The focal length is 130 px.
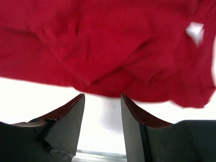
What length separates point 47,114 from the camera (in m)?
0.09

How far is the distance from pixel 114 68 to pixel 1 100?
228mm

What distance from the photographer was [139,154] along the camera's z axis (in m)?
0.07

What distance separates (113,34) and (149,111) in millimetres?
139

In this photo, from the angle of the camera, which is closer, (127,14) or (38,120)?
(38,120)

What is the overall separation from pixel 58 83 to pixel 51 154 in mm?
169

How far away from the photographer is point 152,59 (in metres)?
0.18

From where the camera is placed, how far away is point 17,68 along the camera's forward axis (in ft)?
0.72

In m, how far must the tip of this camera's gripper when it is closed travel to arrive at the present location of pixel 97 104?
0.09

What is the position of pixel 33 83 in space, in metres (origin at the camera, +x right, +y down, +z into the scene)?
(-0.133, 0.001, 0.233)

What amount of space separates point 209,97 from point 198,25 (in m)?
0.11

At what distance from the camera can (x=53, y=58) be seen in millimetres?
210

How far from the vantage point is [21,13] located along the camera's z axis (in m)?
0.19

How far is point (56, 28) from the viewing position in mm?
182

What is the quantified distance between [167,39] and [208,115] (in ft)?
0.49

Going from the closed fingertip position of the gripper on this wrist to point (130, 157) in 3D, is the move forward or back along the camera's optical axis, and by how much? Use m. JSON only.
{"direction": "back", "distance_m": 0.058}

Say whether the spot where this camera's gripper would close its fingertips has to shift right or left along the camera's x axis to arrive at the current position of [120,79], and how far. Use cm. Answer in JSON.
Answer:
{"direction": "right", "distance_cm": 2.6}

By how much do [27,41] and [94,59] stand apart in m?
0.11

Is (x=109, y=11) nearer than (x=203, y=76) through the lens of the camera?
Yes

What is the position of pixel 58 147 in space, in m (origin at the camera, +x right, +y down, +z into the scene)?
(-0.027, 0.035, 0.072)

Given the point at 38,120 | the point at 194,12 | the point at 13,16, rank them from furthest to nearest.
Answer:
the point at 13,16 > the point at 194,12 > the point at 38,120

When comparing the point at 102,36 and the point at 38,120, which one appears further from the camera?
the point at 102,36

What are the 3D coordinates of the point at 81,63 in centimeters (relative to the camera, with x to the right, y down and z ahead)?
(-4.0, -2.9, 19.6)

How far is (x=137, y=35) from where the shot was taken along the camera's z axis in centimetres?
18.0

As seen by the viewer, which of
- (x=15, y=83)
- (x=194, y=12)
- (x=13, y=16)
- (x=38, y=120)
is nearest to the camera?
(x=38, y=120)

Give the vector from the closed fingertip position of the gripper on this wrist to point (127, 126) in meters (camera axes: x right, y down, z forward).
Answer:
(0.021, 0.018, -0.045)

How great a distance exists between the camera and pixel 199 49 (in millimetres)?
187
